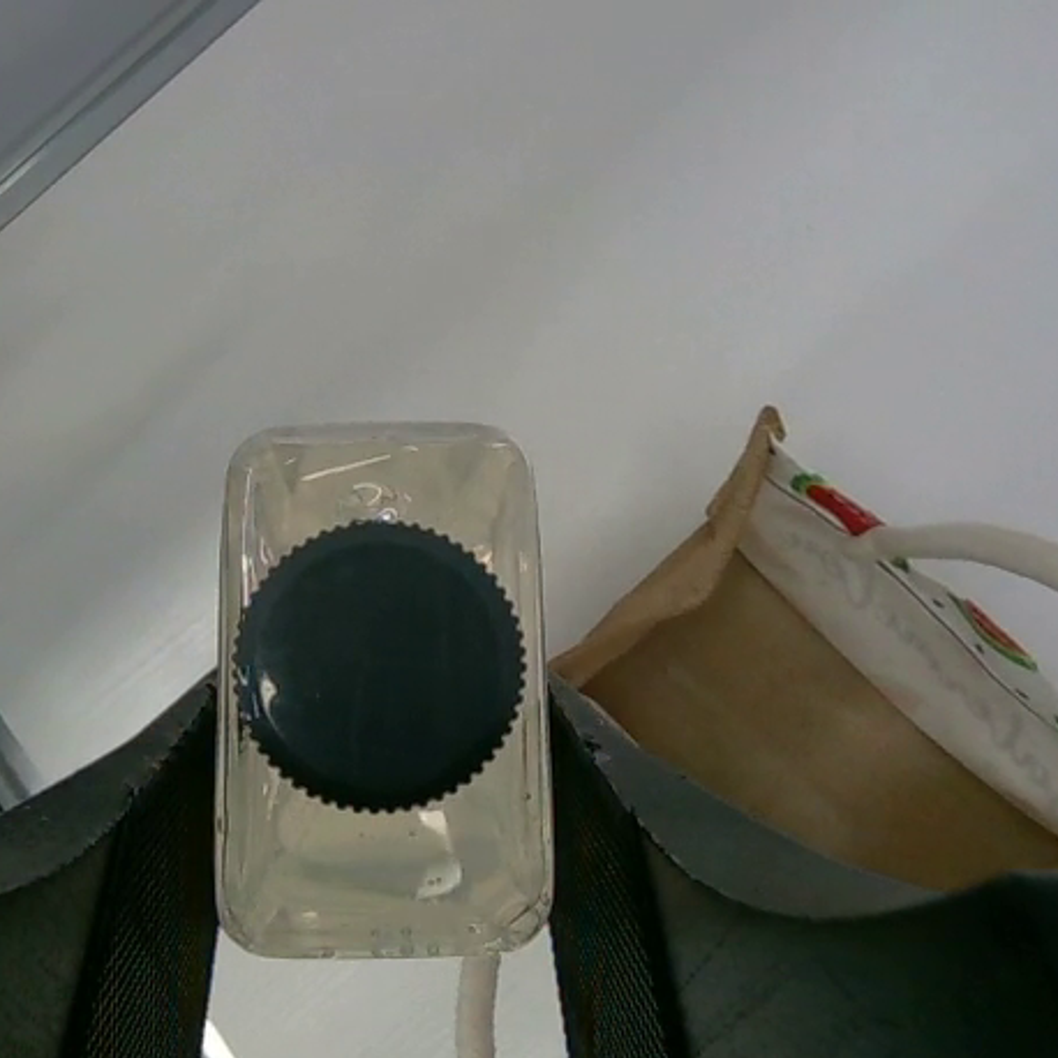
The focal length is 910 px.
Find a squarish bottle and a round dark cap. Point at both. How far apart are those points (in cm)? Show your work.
Squarish bottle: at (386, 809), depth ≈ 10.2 cm
Round dark cap: at (380, 636), depth ≈ 10.2 cm
Gap in the image plane ≈ 1.9 cm
Depth gap = 10.2 − 10.2 = 0.0 cm
Total distance = √(gap in the image plane² + depth gap²) = √(1.9² + 0.0²) = 1.9 cm
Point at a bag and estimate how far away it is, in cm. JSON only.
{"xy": [786, 659], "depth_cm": 42.5}
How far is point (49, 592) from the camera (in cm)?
50.9
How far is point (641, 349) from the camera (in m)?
0.48
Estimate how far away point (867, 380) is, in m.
0.45
